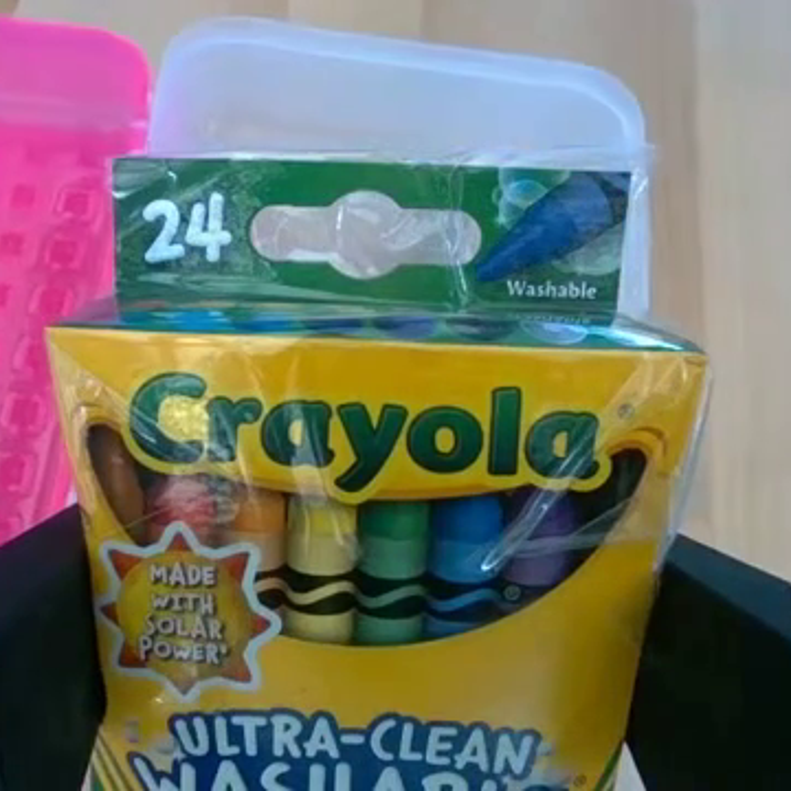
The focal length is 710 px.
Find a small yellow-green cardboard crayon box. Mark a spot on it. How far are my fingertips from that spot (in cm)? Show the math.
Where the fingertips would meet: pixel (360, 528), depth ~ 11.0 cm
Small yellow-green cardboard crayon box: pixel (383, 425), depth ~ 7.6 cm
Forward = object depth - fingertip depth = 7.6 - 11.0 = -3.4 cm
Right of the fingertips ~ -0.1 cm
Down from the fingertips ~ -1.7 cm
Total distance = sqrt(forward**2 + right**2 + down**2) = sqrt((-3.4)**2 + (-0.1)**2 + (-1.7)**2) = 3.8 cm
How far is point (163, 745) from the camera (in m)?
0.09
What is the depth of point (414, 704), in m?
0.08
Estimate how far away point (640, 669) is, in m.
0.09
